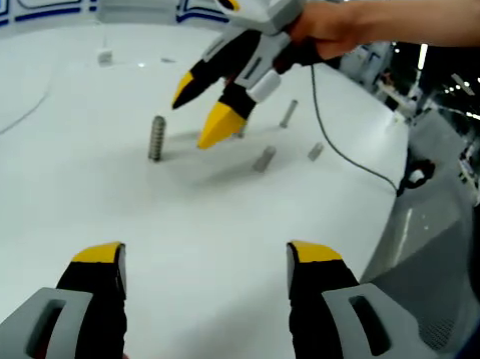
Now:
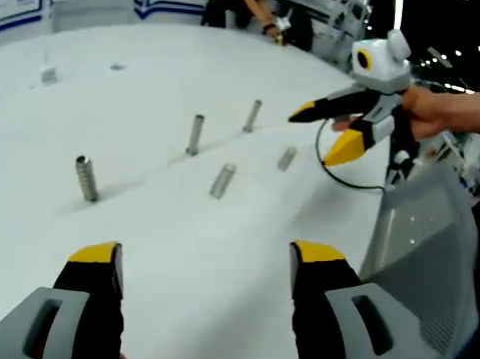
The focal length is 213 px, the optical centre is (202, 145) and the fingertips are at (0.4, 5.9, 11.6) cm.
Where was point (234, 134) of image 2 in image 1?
[273, 127]
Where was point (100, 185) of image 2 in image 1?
[161, 149]
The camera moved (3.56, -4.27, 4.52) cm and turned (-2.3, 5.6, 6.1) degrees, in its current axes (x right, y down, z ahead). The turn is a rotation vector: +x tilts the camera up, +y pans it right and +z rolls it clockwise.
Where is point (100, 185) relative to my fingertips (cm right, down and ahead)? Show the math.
Match in image 1: (161, 149)
Lens distortion: too large to triangulate
Estimated depth ~ 21.2 cm
Right of the camera ~ -11.2 cm
Down from the camera ~ 4.4 cm
Offset = (right, down, depth) - fingertips = (-11.2, 4.4, 21.2) - (0.4, 5.9, 11.6) = (-11.6, -1.5, 9.6) cm
Between the fingers? no
